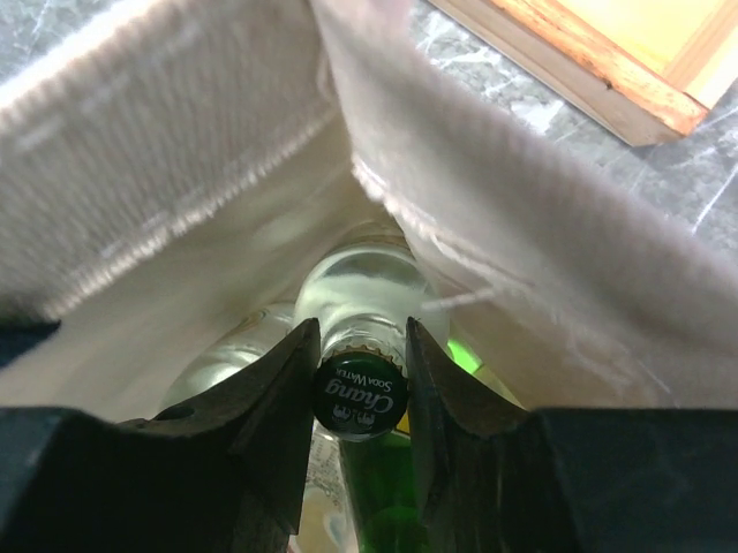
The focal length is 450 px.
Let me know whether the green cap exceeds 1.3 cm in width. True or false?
True.
